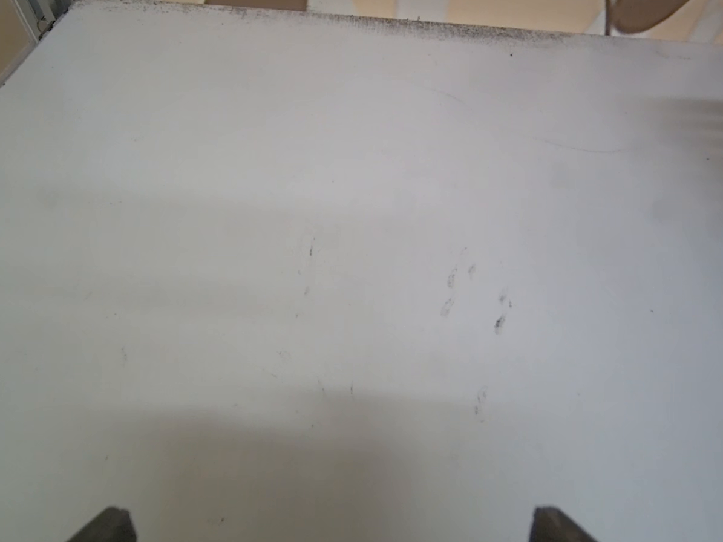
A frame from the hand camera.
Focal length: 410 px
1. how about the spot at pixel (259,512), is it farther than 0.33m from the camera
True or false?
False
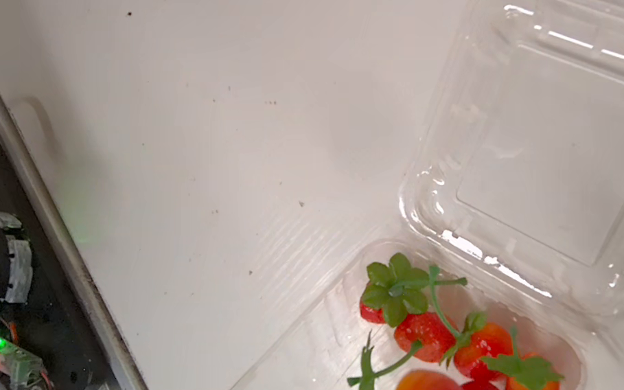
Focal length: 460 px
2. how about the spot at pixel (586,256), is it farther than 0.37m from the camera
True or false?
False
